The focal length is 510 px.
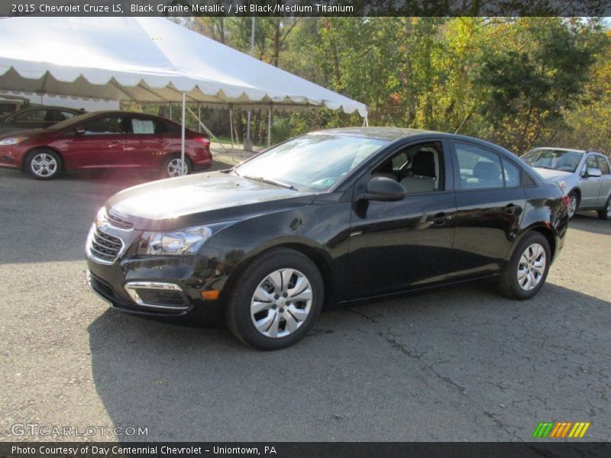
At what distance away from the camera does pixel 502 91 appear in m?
15.5

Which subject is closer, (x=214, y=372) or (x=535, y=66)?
(x=214, y=372)

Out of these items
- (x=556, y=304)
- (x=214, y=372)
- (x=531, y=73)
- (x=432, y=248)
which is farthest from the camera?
(x=531, y=73)

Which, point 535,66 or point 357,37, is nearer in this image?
point 535,66

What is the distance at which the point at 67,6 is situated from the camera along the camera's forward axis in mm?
12039

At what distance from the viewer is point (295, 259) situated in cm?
374

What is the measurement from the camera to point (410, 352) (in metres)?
3.97

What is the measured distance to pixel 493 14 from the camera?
18.5m

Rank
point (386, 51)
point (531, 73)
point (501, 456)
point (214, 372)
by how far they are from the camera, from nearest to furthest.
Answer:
point (501, 456) → point (214, 372) → point (531, 73) → point (386, 51)

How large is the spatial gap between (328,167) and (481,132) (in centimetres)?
1602

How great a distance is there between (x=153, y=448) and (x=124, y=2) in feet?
41.3

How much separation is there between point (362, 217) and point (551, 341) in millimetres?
1994

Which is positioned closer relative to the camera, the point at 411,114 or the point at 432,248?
the point at 432,248

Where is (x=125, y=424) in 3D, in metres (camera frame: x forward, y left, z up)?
(2.82, 0.99, -1.08)

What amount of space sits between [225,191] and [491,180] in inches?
105

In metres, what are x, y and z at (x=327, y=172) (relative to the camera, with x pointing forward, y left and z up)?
(4.32, -0.18, 0.47)

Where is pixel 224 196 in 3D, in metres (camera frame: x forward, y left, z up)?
(3.92, 0.62, 0.25)

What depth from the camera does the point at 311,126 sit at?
26.8m

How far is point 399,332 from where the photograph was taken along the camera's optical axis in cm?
433

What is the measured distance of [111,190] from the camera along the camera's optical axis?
10.5m

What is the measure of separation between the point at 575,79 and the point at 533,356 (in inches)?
534

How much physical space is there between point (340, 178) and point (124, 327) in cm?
207

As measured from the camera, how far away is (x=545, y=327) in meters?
4.70
